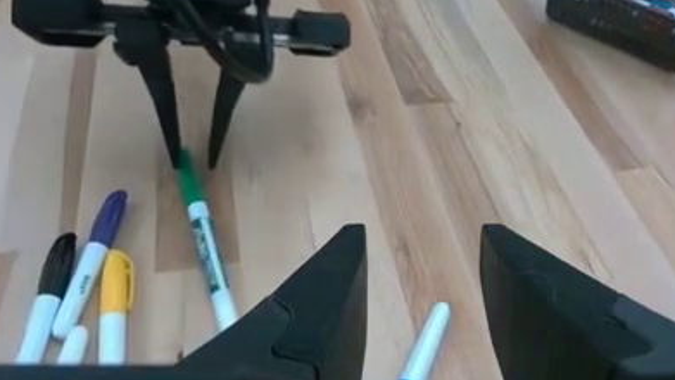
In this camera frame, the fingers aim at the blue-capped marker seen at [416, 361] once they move down.
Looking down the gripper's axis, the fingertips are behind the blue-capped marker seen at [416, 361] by 12.9 centimetres.
